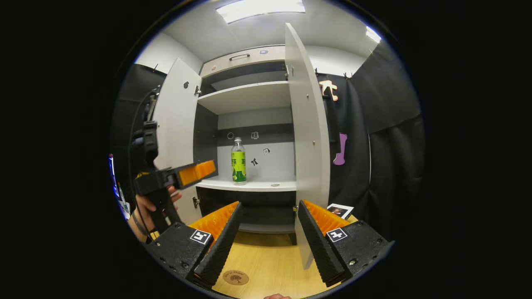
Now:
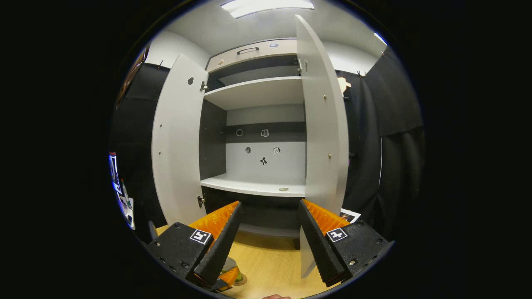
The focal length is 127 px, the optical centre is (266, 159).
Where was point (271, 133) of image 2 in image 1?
[260, 135]
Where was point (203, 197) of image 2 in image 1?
[198, 198]
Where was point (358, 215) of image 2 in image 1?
[351, 208]
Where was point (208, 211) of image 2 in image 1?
[204, 211]
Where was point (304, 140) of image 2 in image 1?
[292, 140]
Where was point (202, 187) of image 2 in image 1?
[196, 188]
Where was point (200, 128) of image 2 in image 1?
[194, 130]
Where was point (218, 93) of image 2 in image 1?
[211, 98]
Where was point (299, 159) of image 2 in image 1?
[288, 158]
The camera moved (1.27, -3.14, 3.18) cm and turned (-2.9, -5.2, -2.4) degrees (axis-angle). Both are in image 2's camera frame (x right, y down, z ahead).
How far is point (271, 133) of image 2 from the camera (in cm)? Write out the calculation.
In image 1: (260, 135)
Lens distortion: small
Corrected for the turn = (260, 135) rotated by (2.9, 5.2, 2.4) degrees = (273, 128)
Shift in y = 128 - 133 = -5 px, too small to triangulate
Depth ≈ 65.5 cm
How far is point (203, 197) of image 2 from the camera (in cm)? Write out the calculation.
In image 1: (198, 198)
Lens distortion: too large to triangulate
Depth ≈ 52.9 cm
